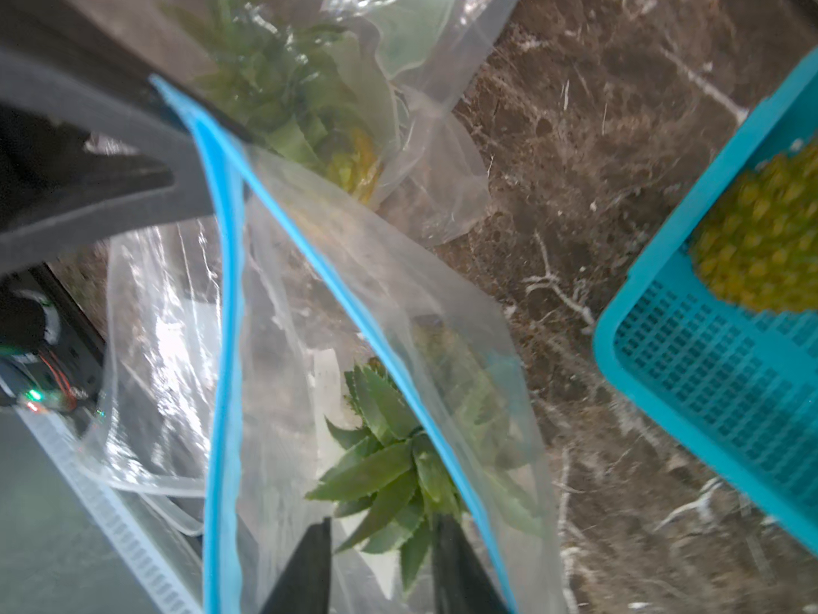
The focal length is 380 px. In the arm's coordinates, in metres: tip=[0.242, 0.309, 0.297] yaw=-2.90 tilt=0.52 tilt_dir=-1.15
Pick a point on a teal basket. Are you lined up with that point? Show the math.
Teal basket: pixel (789, 395)
Where the gripper would land: (413, 395)
Offset right in the picture ≈ 0.338 m
Offset up in the picture ≈ 0.006 m
Picture right, in the arm's axes = (cos(yaw), sin(yaw)) = (cos(-2.90), sin(-2.90)) = (-0.971, -0.239)
Picture up, in the arm's axes = (-sin(yaw), cos(yaw)) = (0.239, -0.971)
Move = offset right × picture right + offset up × picture up = 0.338 × (-0.971, -0.239) + 0.006 × (0.239, -0.971) = (-0.327, -0.087) m
Goal = tip + move = (0.242, 0.309) + (-0.327, -0.087) = (-0.085, 0.222) m
Distance to move = √((-0.327)² + (-0.087)²) = 0.338 m
Lined up (within 0.02 m)? 0.338 ≥ 0.02, so no
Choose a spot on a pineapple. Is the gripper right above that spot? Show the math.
Pineapple: pixel (808, 239)
Where the gripper would land: (413, 395)
Offset right in the picture ≈ 0.254 m
Offset up in the picture ≈ 0.111 m
Picture right, in the arm's axes = (cos(yaw), sin(yaw)) = (cos(-2.90), sin(-2.90)) = (-0.971, -0.239)
Picture up, in the arm's axes = (-sin(yaw), cos(yaw)) = (0.239, -0.971)
Move = offset right × picture right + offset up × picture up = 0.254 × (-0.971, -0.239) + 0.111 × (0.239, -0.971) = (-0.220, -0.168) m
Goal = tip + move = (0.242, 0.309) + (-0.220, -0.168) = (0.022, 0.141) m
Distance to move = √((-0.220)² + (-0.168)²) = 0.277 m
Lined up (within 0.02 m)? 0.277 ≥ 0.02, so no
